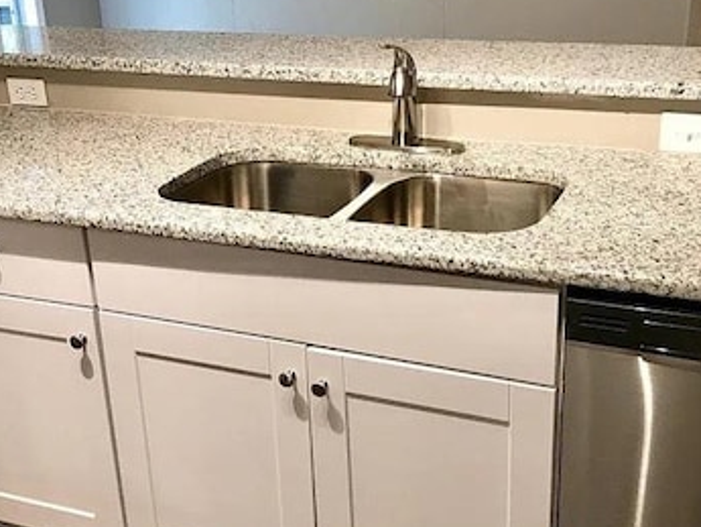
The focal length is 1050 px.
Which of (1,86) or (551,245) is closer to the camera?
(551,245)

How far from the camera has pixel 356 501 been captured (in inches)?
77.1

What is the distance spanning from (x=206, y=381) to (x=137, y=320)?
0.59ft

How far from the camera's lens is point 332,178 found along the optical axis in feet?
7.47

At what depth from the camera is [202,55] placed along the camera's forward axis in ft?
8.40

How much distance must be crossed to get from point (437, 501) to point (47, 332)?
0.86 metres

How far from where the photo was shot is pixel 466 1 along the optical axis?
483cm

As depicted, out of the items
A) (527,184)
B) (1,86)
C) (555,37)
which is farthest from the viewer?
(555,37)

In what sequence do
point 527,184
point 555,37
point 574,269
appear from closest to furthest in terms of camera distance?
1. point 574,269
2. point 527,184
3. point 555,37

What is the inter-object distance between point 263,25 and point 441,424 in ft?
12.4

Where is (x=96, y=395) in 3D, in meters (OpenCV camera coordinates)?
(-0.52, 0.27, 2.14)

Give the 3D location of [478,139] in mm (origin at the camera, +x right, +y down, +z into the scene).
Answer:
(278, -268, 2298)

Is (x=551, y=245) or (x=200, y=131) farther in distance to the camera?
(x=200, y=131)

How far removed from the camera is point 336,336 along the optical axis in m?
1.85

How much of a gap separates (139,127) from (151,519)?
93 cm

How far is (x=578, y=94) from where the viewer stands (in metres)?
2.16

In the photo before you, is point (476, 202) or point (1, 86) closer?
point (476, 202)

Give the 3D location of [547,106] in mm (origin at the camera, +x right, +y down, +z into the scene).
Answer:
(413, -326, 2220)

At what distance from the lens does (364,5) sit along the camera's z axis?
16.4ft

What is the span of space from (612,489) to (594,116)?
83 cm

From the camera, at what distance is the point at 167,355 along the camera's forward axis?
2022mm

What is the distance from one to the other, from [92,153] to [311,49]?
0.62 meters

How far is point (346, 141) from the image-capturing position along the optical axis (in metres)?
2.34
